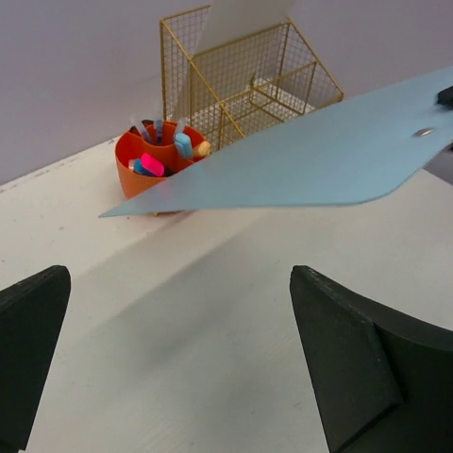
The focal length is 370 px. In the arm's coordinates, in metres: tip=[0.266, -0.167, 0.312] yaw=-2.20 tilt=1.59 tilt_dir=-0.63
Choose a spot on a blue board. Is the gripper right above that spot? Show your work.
Blue board: pixel (346, 153)
Spot straight below the gripper: (178, 442)
Offset right in the image ≈ 0.082 m
Offset up in the image ≈ 0.064 m
Image right, in the arm's axes = (cos(yaw), sin(yaw)) = (cos(-2.20), sin(-2.20)) = (-0.589, -0.808)
Image up, in the arm's axes = (-sin(yaw), cos(yaw)) = (0.808, -0.589)
Move = offset right × image right + offset up × image up = 0.082 × (-0.589, -0.808) + 0.064 × (0.808, -0.589) = (0.003, -0.104) m
Goal = tip + move = (0.266, -0.167) + (0.003, -0.104) = (0.269, -0.271) m
Length of the move = √(0.003² + (-0.104)²) = 0.104 m
Lined up (within 0.02 m)? 0.104 ≥ 0.02, so no
